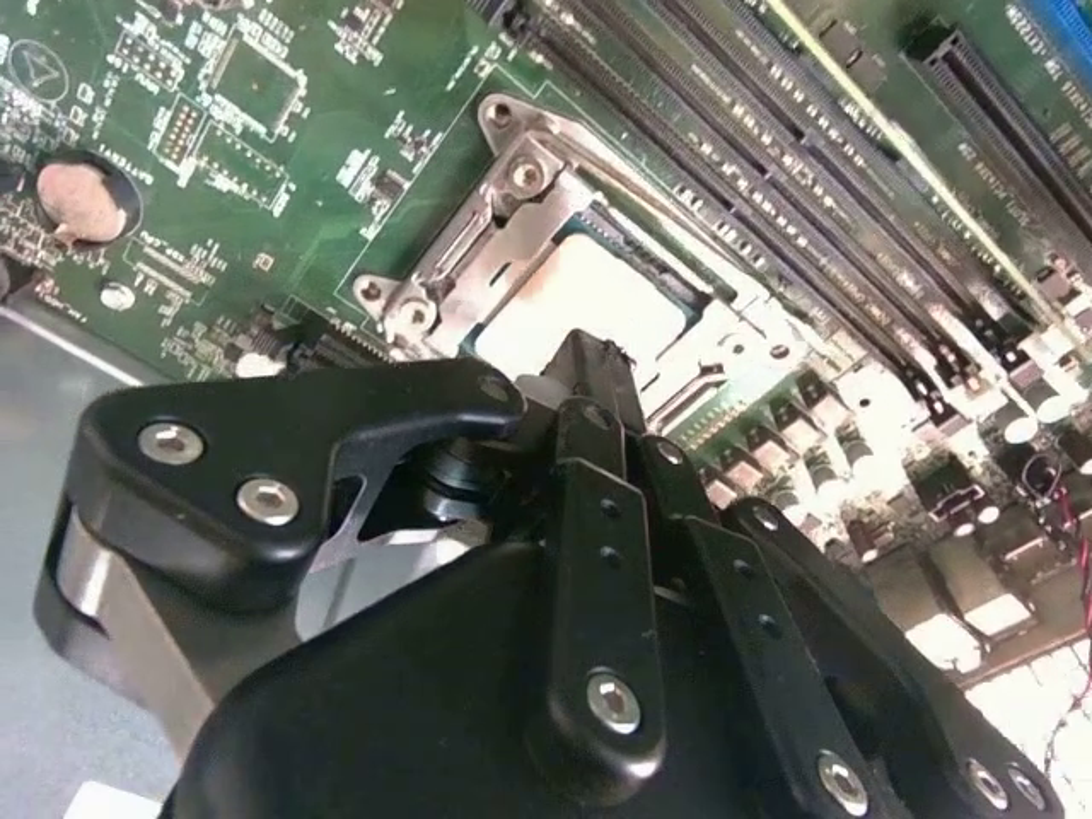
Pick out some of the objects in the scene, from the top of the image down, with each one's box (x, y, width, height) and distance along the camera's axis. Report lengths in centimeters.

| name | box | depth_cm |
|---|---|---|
| green motherboard | [0, 0, 1092, 468] | 15.4 |
| white object | [476, 234, 210, 145] | 16.8 |
| white object | [235, 351, 52, 28] | 17.4 |

